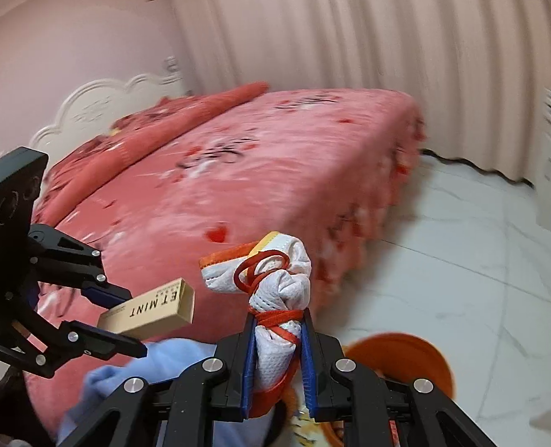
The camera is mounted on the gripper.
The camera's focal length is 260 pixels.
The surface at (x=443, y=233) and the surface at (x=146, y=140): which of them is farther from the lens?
the surface at (x=146, y=140)
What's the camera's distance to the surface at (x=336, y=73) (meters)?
1.515 metres
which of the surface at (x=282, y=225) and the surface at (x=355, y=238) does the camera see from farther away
the surface at (x=355, y=238)
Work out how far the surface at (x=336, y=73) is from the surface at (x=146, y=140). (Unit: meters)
1.273 metres
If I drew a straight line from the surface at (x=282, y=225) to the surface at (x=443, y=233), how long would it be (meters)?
0.868 metres
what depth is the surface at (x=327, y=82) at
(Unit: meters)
1.602 metres
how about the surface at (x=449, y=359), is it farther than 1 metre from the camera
no
